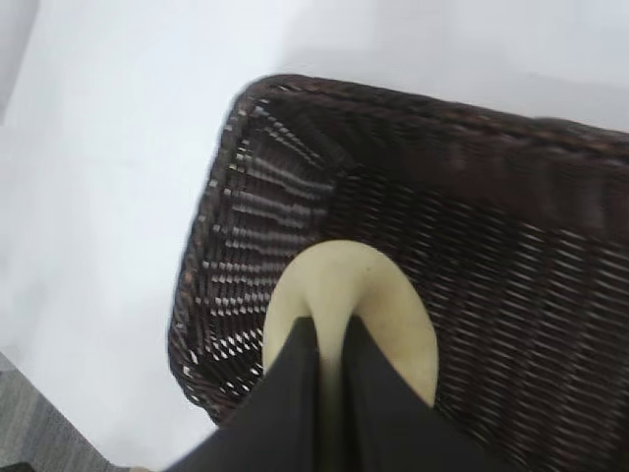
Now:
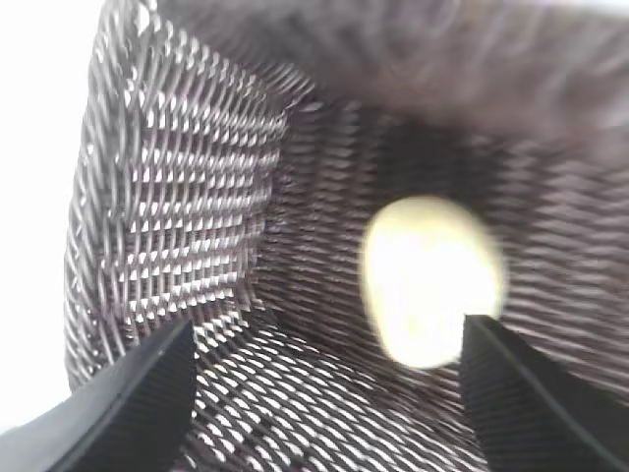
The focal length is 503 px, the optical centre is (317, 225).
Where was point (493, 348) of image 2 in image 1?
on the gripper
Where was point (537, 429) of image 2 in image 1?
on the gripper
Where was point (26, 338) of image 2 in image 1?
[132, 326]
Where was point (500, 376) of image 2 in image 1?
on the gripper
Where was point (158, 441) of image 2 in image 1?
on the gripper
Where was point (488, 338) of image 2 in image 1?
on the gripper
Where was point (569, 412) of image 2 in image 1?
on the gripper
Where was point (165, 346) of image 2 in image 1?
on the gripper
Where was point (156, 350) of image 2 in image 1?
on the gripper
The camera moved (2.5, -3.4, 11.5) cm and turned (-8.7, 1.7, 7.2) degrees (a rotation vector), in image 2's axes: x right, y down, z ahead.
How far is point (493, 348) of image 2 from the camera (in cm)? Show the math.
In image 1: it moves with the camera, so can't triangulate
Depth by eye ≈ 10.0 cm
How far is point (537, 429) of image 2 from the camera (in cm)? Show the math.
In image 1: it moves with the camera, so can't triangulate
Depth by eye ≈ 8.3 cm
